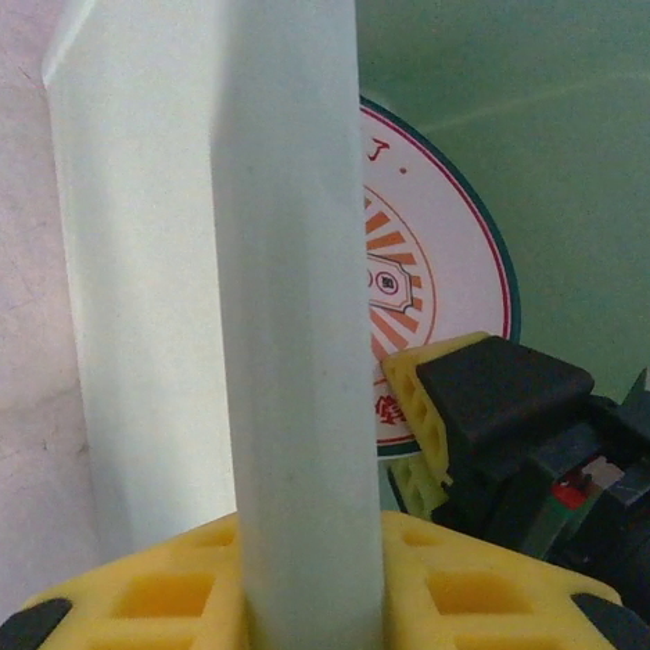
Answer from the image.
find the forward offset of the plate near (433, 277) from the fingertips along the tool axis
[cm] 12.7
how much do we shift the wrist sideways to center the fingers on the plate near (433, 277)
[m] right 0.045
